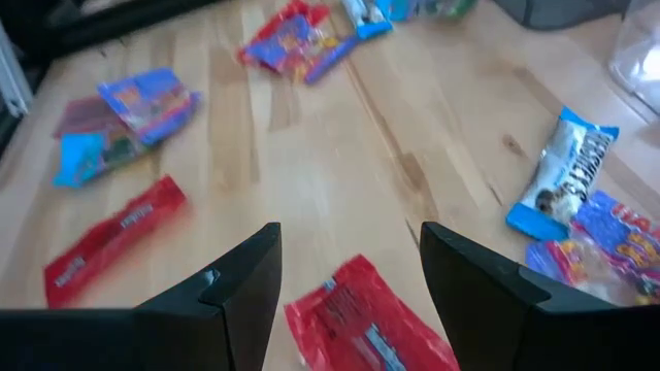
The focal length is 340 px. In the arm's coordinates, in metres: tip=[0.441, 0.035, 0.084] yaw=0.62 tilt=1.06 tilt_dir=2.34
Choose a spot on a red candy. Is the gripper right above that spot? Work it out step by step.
Red candy: at (361, 319)
Going straight down, the gripper lands at: (390, 316)
Gap right in the image ≈ -0.016 m
Gap up in the image ≈ -0.001 m
Image right, in the arm's axes = (cos(yaw), sin(yaw)) = (cos(0.62), sin(0.62)) = (0.814, 0.581)
Image up, in the arm's axes = (-sin(yaw), cos(yaw)) = (-0.581, 0.814)
Move = gap right × image right + gap up × image up = -0.016 × (0.814, 0.581) + (-0.001) × (-0.581, 0.814) = (-0.012, -0.010) m
Goal = tip + move = (0.441, 0.035) + (-0.012, -0.010) = (0.429, 0.025) m
Distance to move = √((-0.012)² + (-0.010)²) = 0.016 m
Lined up (within 0.02 m)? 0.016 < 0.02, so yes
